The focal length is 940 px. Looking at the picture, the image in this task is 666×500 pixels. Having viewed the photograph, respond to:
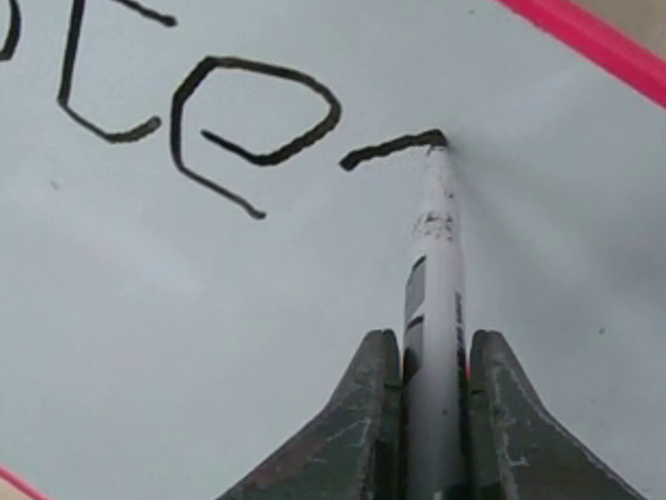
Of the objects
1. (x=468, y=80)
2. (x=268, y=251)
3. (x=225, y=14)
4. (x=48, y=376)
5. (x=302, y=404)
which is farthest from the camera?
(x=48, y=376)

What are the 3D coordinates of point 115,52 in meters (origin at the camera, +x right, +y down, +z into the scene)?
(-0.049, -0.046, 0.222)

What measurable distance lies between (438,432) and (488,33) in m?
0.09

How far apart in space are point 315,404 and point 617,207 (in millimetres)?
117

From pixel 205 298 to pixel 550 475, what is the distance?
18.3 centimetres

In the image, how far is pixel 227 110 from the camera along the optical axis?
215 millimetres

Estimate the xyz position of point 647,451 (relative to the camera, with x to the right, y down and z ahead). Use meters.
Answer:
(0.074, 0.047, 0.211)

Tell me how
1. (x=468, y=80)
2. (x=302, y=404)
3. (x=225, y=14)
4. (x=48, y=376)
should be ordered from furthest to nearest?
(x=48, y=376)
(x=302, y=404)
(x=225, y=14)
(x=468, y=80)

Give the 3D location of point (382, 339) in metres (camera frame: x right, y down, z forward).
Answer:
(0.007, 0.012, 0.132)

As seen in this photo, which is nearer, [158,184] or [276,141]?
[276,141]

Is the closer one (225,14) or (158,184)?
(225,14)

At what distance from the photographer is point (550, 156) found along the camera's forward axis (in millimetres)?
178

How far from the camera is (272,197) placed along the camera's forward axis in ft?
0.73

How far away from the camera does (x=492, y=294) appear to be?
0.21m

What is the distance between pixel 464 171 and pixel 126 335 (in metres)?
0.14

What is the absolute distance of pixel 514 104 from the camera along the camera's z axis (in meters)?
0.17

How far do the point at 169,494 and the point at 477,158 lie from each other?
0.20 m

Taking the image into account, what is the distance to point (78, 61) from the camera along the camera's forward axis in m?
0.23

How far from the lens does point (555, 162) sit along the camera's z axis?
17.8cm

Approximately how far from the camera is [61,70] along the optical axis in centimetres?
23.5

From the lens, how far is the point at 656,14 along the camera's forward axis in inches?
15.25

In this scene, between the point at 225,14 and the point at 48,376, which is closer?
the point at 225,14

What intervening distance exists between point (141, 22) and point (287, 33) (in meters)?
0.04
